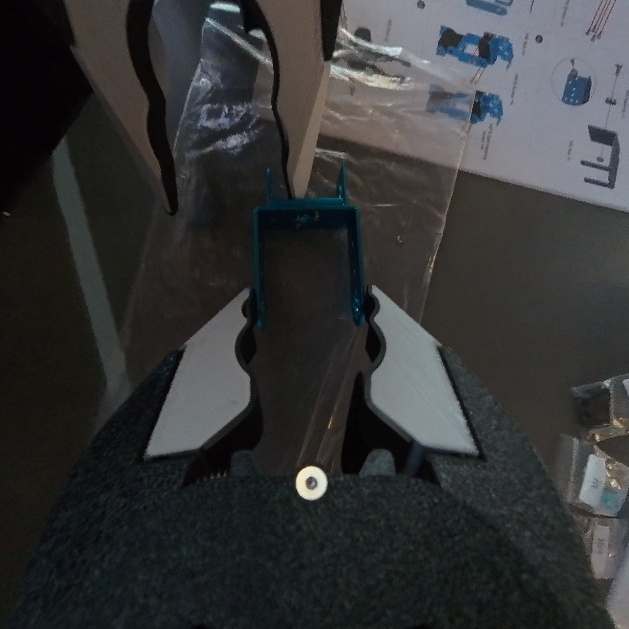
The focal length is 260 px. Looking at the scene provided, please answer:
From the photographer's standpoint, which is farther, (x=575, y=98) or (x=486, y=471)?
(x=575, y=98)

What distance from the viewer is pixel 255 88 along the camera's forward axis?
16.5 cm

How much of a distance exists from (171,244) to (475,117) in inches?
8.49

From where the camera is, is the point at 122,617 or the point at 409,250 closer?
the point at 122,617

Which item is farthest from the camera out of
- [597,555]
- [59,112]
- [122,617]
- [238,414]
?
[597,555]

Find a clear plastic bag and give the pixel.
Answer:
[391,190]

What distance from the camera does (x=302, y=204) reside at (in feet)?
0.459

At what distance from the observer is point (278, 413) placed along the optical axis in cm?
16.4

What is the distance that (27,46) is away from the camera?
0.466 feet

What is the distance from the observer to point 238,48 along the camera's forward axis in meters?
0.165

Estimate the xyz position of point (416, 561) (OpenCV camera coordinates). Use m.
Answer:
(0.016, 0.039, 0.042)

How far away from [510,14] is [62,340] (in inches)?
14.01

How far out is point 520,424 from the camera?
178 mm

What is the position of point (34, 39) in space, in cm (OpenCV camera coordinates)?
(-15.1, -14.8, 14.2)

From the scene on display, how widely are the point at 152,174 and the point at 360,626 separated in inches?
6.31

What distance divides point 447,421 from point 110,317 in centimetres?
18.0

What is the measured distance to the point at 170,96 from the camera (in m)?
0.161

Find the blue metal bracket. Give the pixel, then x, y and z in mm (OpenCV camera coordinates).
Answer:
(306, 218), at (-5, -55, 150)

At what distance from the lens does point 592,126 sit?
0.606ft
